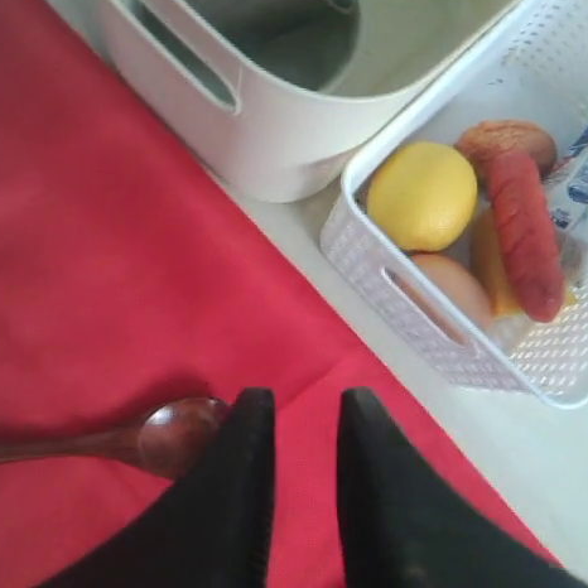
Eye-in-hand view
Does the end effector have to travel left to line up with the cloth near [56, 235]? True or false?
True.
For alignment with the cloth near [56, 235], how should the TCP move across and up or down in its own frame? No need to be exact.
13 cm left / 3 cm down.
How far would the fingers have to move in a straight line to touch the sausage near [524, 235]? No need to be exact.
23 cm.
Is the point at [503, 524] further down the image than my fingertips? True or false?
True.
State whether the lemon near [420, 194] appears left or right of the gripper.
Right.
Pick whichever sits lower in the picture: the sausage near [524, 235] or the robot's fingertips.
The robot's fingertips.
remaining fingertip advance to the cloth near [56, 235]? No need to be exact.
21 cm.
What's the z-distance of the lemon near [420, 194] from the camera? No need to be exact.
32 cm.
